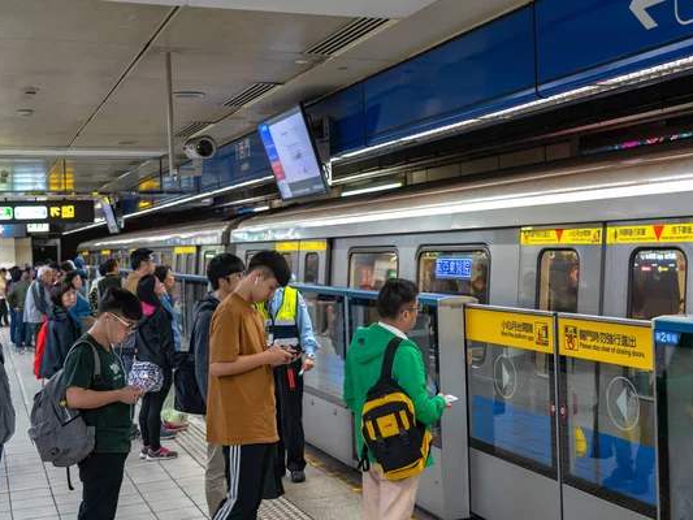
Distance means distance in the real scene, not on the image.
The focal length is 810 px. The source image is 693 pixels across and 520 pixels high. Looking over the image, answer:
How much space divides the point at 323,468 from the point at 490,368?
228cm

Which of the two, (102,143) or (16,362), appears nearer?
(102,143)

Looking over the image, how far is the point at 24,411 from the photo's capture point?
9.75 metres

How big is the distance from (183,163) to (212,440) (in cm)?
1038

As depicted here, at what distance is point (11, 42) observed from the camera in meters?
6.11

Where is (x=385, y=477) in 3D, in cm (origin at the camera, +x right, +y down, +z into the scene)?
(18, 100, 373)

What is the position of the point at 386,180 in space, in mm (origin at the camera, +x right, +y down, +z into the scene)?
(664, -1316, 13396)

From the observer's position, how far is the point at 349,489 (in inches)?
239

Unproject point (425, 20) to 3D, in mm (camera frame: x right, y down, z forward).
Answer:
(562, -1700, 5763)

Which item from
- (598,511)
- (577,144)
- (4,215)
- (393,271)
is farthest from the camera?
(4,215)

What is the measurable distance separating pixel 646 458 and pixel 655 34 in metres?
2.15

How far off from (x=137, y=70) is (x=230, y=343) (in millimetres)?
4015

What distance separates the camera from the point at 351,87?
8.09m

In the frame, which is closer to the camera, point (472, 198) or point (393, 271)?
point (472, 198)

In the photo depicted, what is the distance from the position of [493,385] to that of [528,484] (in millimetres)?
647

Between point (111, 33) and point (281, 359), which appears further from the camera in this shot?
point (111, 33)

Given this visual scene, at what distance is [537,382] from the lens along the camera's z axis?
4631 mm

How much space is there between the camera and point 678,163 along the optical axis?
4.33 metres

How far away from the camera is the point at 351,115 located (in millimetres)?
8126

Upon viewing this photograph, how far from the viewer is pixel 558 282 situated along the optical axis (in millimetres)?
5041

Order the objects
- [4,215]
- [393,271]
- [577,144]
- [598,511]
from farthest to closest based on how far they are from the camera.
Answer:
1. [4,215]
2. [577,144]
3. [393,271]
4. [598,511]

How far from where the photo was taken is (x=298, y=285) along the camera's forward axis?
7401 millimetres

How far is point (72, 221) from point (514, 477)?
40.5 ft
